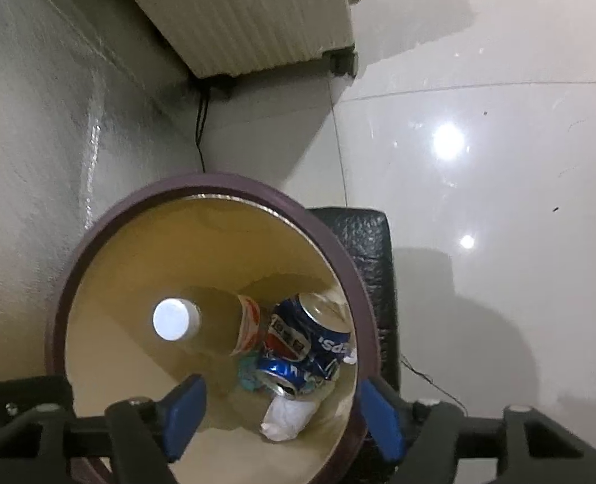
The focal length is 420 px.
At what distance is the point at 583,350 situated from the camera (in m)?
0.617

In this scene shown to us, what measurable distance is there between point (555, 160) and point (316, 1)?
541 mm

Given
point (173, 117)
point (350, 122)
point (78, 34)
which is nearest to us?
point (78, 34)

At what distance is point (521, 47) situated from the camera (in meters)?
0.768

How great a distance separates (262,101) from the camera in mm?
869

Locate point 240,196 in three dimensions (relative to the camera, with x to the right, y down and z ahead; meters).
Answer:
(-0.037, -0.030, 0.271)

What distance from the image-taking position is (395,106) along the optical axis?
0.800 metres

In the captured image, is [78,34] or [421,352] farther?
[421,352]

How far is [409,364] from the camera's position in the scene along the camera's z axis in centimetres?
69.3

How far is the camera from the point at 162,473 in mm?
60

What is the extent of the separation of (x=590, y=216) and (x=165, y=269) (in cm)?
75.8

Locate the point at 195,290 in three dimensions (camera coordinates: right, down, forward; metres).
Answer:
(-0.097, 0.045, 0.381)

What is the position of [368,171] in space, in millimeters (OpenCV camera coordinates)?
(134, -136, 783)

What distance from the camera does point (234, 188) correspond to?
26.4 cm

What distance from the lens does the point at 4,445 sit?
0.204 ft

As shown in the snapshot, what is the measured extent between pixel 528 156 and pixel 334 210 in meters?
0.455

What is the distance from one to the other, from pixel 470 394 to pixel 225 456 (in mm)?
484

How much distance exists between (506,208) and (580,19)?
23.42 inches

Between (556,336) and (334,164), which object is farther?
(334,164)

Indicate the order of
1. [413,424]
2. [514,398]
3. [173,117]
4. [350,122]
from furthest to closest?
[350,122] → [173,117] → [514,398] → [413,424]

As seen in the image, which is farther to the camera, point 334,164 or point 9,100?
point 334,164

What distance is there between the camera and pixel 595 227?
658mm

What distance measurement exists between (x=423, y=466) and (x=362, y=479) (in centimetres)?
46.4
